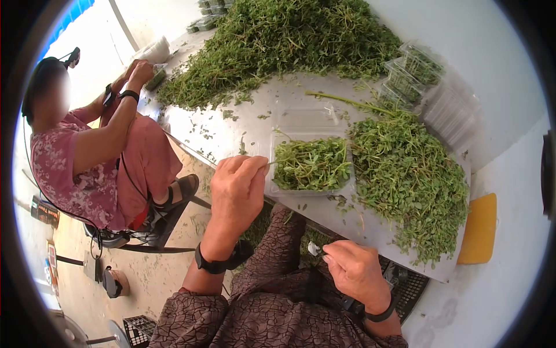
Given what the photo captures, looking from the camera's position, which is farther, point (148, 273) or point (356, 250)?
point (148, 273)

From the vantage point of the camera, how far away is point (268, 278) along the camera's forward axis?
1.281 feet

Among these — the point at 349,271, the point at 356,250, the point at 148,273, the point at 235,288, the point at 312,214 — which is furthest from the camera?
the point at 148,273

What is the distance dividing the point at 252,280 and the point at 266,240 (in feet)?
0.380

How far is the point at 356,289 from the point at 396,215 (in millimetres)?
149

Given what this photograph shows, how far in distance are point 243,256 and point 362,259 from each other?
19.2 centimetres

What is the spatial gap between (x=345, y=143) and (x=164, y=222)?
2.450ft

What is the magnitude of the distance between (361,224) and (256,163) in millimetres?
196

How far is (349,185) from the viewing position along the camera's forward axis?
296mm

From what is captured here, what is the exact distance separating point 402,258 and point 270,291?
281mm

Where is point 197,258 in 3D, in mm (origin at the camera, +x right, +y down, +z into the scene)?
(-134, 129, 230)

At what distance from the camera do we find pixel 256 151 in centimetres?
33.0

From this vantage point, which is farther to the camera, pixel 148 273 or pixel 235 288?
pixel 148 273

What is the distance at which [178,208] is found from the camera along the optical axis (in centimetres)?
65.3

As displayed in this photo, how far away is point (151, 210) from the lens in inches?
22.71

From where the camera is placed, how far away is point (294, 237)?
0.434 meters

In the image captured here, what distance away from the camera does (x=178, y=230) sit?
988 millimetres

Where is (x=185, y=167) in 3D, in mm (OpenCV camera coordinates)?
(-708, -50, 1133)

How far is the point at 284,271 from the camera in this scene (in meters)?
0.415

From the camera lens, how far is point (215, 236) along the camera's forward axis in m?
0.224

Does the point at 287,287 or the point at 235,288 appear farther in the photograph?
the point at 235,288

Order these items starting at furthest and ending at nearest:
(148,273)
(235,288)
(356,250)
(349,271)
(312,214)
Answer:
(148,273) → (235,288) → (312,214) → (356,250) → (349,271)

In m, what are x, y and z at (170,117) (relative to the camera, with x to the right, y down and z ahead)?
(-0.304, -0.154, 0.388)
